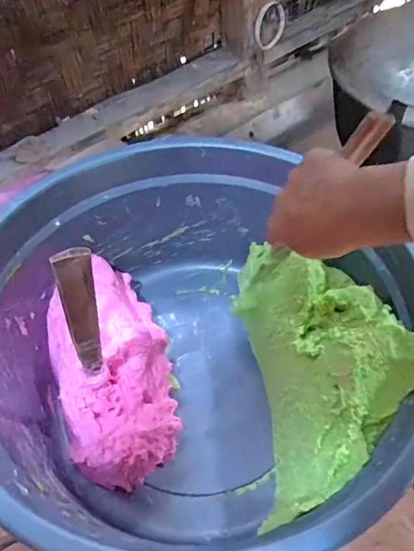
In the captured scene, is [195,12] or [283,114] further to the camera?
[283,114]

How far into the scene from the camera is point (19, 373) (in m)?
0.454

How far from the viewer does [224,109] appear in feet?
3.563

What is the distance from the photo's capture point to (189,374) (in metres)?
0.519

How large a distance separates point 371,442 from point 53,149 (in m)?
0.719

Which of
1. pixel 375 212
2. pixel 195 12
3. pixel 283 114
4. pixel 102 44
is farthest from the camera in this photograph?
pixel 283 114

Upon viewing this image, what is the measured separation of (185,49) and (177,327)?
722mm

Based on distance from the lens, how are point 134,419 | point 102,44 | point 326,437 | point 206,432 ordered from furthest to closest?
point 102,44 → point 206,432 → point 134,419 → point 326,437

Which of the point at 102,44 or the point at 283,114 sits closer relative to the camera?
the point at 102,44

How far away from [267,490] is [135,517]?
0.128 meters

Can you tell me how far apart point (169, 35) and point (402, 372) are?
2.831 ft

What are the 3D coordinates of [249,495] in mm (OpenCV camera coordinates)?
(42, 215, 436)

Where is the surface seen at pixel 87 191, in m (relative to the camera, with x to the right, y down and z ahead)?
(-0.128, -0.089, 0.494)

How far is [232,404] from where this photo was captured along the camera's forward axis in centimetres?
50.1

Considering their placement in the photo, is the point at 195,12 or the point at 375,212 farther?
the point at 195,12

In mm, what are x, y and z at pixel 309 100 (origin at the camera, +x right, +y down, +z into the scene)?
(297, -507, 1334)

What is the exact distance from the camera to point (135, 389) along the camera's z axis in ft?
1.453

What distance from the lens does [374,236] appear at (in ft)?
0.937

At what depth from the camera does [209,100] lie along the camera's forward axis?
1.138 meters

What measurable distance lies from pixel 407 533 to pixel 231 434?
0.618 feet

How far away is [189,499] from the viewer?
434mm

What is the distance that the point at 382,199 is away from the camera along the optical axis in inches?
10.98

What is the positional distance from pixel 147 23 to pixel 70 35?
16.5cm
